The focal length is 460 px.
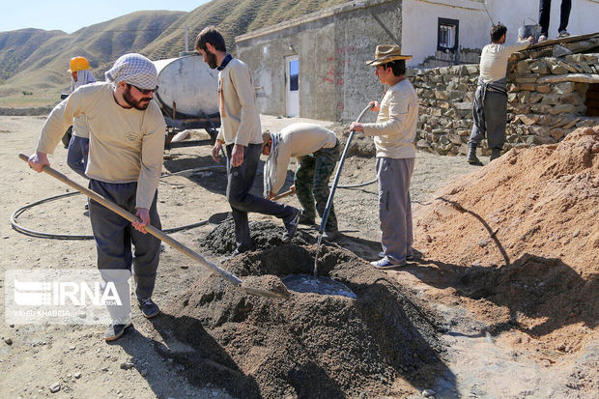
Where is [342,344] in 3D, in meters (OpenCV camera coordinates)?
(0.26, 0.89, 2.84)

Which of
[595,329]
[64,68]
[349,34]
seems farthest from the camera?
[64,68]

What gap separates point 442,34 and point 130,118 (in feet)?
32.3

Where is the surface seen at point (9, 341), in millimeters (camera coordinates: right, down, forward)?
(-1930, 944, 3080)

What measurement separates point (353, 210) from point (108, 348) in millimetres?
3898

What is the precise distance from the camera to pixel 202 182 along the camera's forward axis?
7.93 m

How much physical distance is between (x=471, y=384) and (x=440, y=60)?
9486 millimetres

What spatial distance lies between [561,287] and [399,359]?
1557 mm

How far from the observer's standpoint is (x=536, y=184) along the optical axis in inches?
182

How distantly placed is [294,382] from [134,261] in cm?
140

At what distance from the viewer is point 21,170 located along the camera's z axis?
8.56 m

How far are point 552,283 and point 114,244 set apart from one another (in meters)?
3.27

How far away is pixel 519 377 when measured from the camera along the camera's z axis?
9.05ft

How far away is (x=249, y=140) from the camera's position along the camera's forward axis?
3.91 meters

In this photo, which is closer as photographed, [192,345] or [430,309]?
[192,345]

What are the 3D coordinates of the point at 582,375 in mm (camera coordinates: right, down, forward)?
(1611, 1003, 2643)

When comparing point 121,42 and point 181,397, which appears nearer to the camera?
point 181,397

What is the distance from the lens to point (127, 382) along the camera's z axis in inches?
106

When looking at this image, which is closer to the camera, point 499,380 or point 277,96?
point 499,380

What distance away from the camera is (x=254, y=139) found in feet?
13.0

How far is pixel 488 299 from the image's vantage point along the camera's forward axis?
149 inches

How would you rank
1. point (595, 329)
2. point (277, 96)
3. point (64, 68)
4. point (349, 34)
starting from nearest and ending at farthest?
point (595, 329)
point (349, 34)
point (277, 96)
point (64, 68)

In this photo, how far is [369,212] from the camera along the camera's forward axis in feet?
20.2
